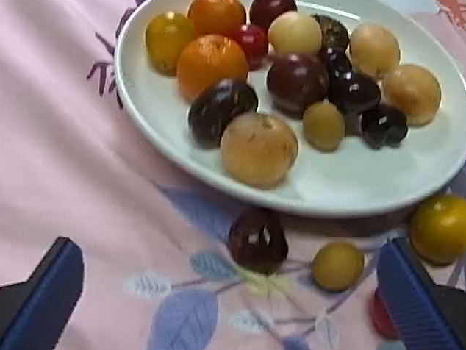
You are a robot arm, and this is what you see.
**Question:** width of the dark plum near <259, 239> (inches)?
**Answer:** From the image, the width of the dark plum near <259, 239> is estimated at 1.2 inches.

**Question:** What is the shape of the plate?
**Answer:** The plate is oval.

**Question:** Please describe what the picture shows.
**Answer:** The picture shows a white plate holding assorted small fruits or vegetables in orange, yellow, red, tan and dark purple, with several more lying on a pink cloth near two dark blue gripper fingers.

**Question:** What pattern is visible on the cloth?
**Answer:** Leaves and branching stems

